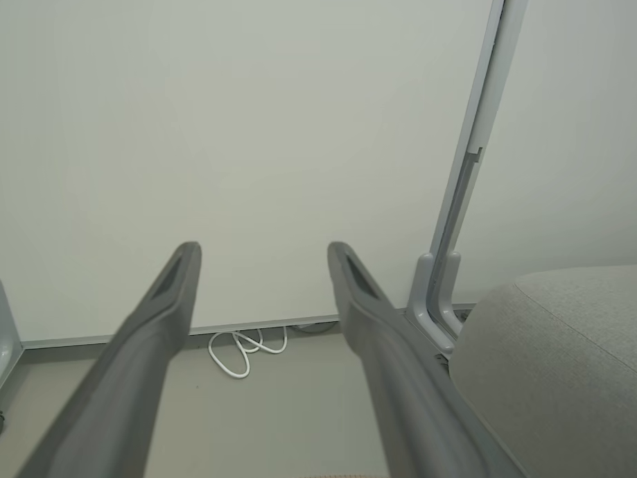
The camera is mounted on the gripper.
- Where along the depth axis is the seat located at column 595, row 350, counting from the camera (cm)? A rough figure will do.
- About 46 cm.
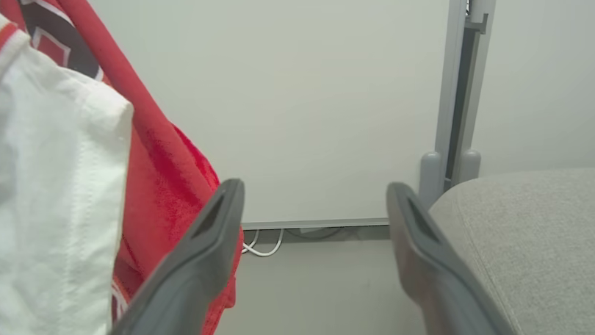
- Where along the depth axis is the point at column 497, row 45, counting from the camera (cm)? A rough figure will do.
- About 61 cm.
